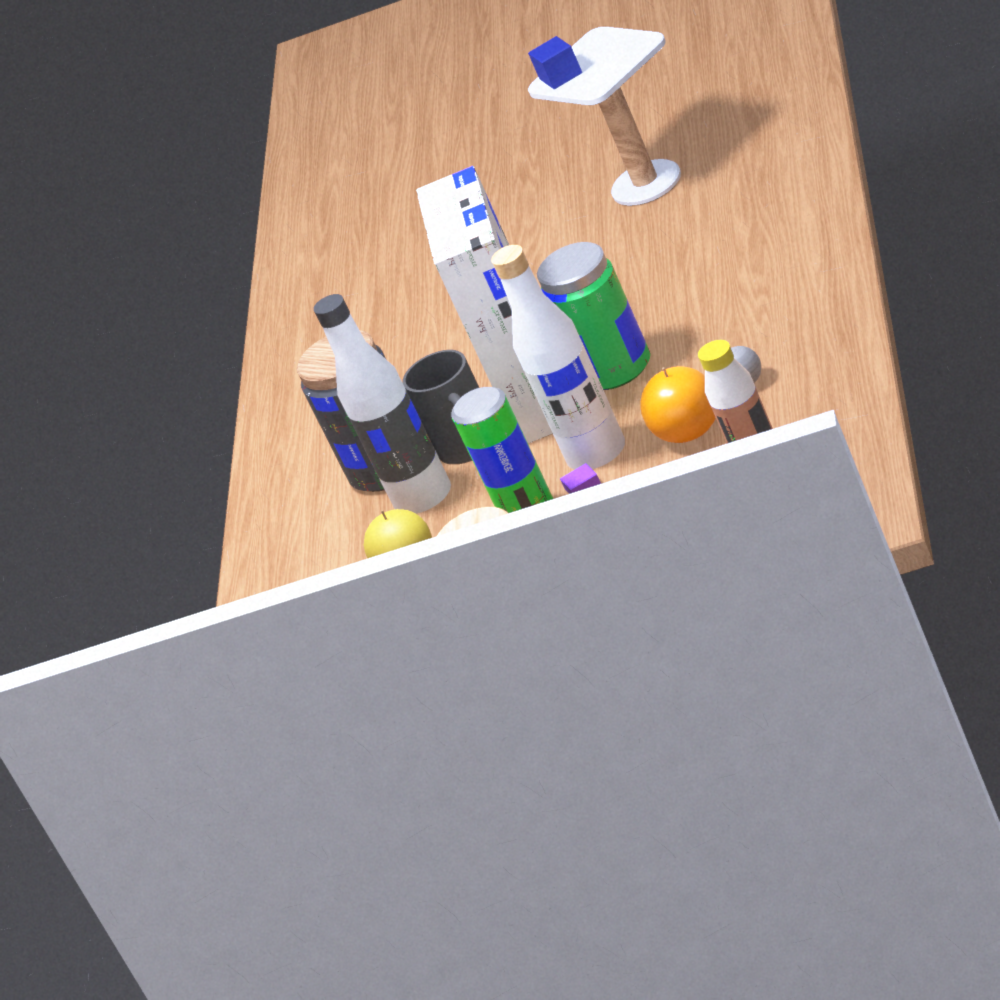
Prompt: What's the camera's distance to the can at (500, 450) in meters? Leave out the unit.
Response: 3.21

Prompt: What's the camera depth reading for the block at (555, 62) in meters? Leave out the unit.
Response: 3.57

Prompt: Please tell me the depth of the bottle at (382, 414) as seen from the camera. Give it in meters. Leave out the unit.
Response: 3.29

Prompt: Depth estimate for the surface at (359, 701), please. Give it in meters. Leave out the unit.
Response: 2.71

